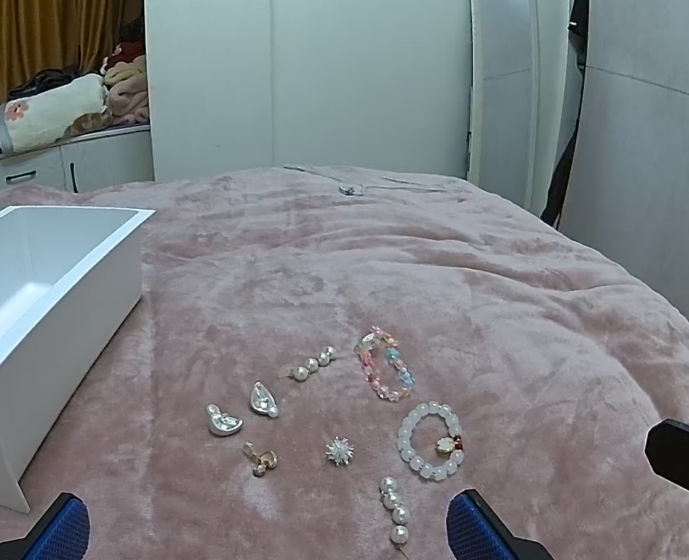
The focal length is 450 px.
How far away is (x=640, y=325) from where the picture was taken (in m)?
0.456

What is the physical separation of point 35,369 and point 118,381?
0.101m

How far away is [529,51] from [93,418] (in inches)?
83.73

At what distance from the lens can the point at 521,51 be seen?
1.703 m

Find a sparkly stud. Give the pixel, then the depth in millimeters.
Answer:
(340,449), 296 millimeters

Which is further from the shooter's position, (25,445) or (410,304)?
(410,304)

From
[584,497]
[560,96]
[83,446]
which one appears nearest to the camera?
[83,446]

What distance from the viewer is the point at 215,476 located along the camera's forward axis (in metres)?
0.258

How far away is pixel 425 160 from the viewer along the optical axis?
1.734 meters

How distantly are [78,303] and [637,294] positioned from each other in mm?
649

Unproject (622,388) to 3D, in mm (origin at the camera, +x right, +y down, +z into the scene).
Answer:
(289, 90, 382)

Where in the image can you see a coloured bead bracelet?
[385,364]

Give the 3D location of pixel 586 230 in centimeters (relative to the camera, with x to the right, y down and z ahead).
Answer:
(111.9, -27.8, 184.2)

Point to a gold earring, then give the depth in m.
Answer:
(262, 458), 0.281 m

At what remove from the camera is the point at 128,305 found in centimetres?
40.3

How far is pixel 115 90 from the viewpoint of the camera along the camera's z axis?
1.449 metres

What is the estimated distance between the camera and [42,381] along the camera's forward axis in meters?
0.235

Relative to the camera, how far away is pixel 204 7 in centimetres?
115.7

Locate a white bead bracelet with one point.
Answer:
(431, 442)

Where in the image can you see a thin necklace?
[355, 186]

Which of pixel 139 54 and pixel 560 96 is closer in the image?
pixel 139 54

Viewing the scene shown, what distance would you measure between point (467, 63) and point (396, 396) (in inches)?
66.03
